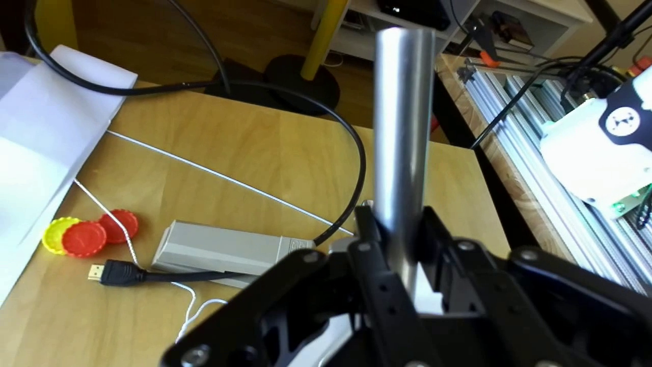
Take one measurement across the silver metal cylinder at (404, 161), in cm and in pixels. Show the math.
True size ≈ 1.9 cm
Edges: (374, 160), (426, 163)
Apparent size = √((426 - 374)² + (163 - 160)²) = 52 px
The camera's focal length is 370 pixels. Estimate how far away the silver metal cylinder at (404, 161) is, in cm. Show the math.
Distance from the camera = focal length × true size / apparent size = 370 × 1.9 / 52 = 13.5 cm
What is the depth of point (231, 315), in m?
0.094
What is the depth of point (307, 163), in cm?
44.7
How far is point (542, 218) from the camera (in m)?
0.559
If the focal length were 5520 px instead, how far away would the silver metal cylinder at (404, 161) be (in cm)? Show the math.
Distance from the camera = focal length × true size / apparent size = 5520 × 1.9 / 52 = 201.7 cm
